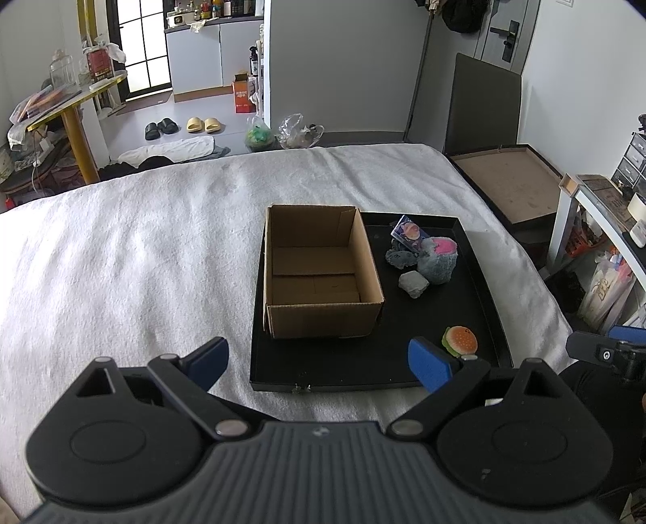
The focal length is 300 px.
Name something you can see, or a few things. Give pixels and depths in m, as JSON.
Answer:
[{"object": "white blanket", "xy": [141, 262], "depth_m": 0.502}, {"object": "black tray", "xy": [480, 290], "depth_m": 0.484}]

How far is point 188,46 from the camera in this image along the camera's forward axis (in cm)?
183.0

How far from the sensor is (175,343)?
0.40 meters

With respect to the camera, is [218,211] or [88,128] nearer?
[218,211]

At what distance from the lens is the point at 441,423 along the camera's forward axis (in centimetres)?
6.1

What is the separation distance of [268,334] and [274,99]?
1444 millimetres

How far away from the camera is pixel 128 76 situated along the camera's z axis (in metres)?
2.15

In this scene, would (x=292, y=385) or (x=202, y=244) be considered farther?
(x=202, y=244)

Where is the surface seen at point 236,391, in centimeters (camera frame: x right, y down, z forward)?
(-11.2, 16.6, 36.2)

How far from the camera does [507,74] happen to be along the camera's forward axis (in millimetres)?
751

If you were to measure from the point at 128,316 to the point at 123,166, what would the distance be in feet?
4.33

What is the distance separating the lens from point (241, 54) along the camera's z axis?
200.9 centimetres

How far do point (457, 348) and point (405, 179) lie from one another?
46.4cm

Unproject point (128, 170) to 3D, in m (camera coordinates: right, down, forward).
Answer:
(-1.006, -0.504, 1.272)

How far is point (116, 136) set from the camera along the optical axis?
181.6cm

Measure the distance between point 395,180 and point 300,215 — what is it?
34.7 cm

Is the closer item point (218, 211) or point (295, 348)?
point (295, 348)

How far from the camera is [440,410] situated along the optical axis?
0.06m
